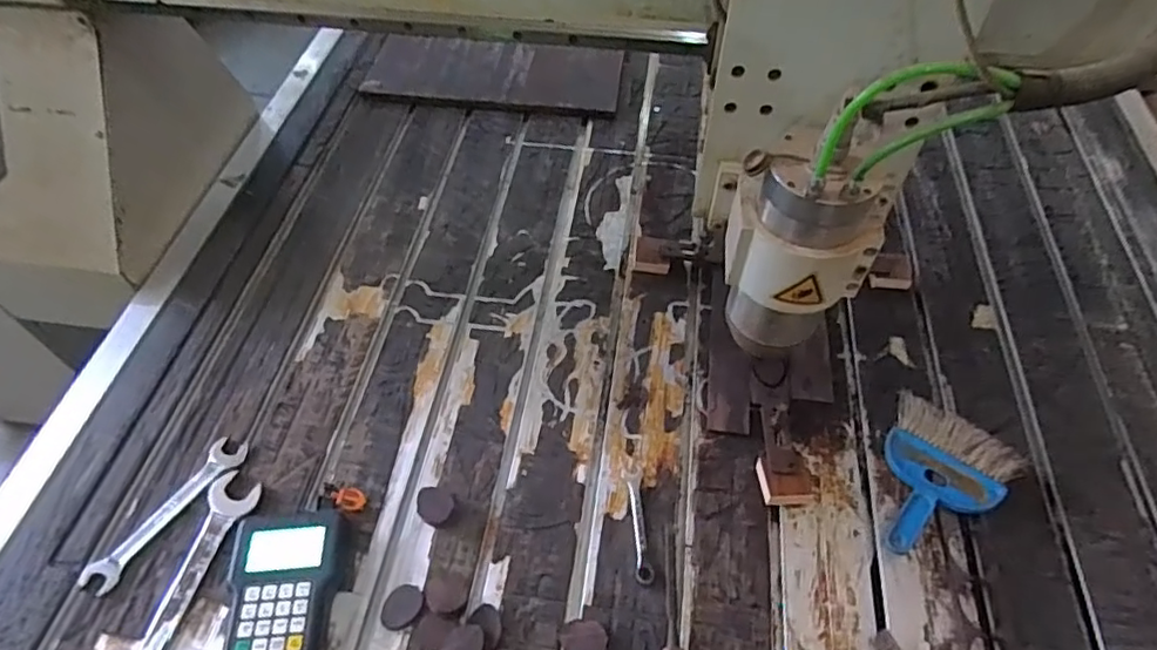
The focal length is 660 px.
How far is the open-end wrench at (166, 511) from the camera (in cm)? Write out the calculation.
Edge pixels: (77, 588), (230, 440)
Physical size across the line of sight ≈ 23.0 cm
Size in the image = √((230 - 77)² + (588 - 440)²) = 213 px
Depth = focal length × physical size / size in the image = 660 × 23.0 / 213 = 71.3 cm
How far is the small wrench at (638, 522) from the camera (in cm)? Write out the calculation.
Edge pixels: (635, 474), (645, 585)
Physical size across the line of sight ≈ 11.9 cm
Size in the image = √((645 - 635)² + (585 - 474)²) = 111 px
Depth = focal length × physical size / size in the image = 660 × 11.9 / 111 = 70.8 cm
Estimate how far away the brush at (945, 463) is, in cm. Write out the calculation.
Edge pixels: (906, 391), (906, 553)
Physical size across the line of sight ≈ 17.6 cm
Size in the image = 553 - 391 = 162 px
Depth = focal length × physical size / size in the image = 660 × 17.6 / 162 = 71.7 cm
